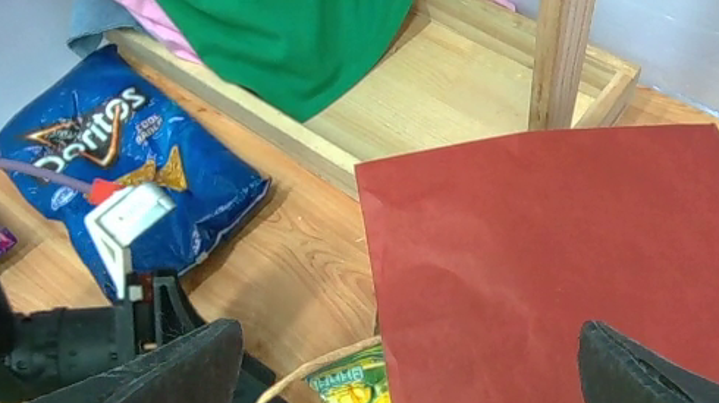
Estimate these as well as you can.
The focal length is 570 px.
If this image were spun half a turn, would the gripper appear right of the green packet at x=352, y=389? no
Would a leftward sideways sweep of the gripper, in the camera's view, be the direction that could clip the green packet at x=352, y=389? yes
